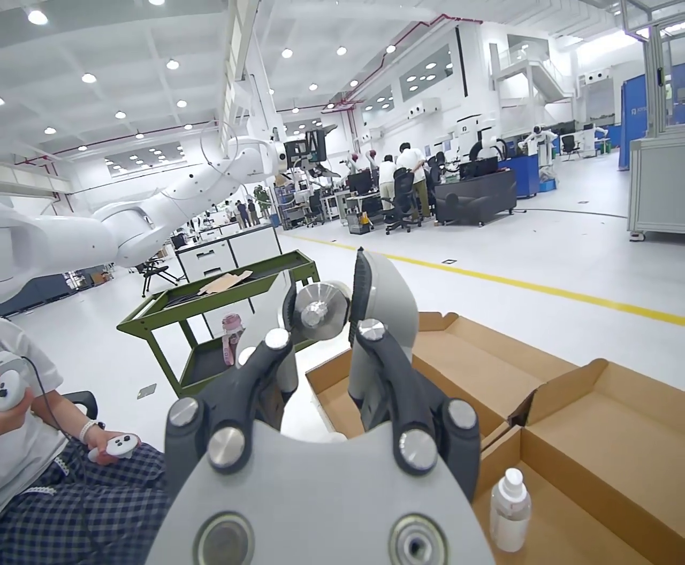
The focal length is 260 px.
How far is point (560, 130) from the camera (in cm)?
540.9
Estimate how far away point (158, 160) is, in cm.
686.9
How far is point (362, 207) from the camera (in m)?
5.550
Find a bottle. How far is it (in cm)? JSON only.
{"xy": [510, 509], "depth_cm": 23.2}
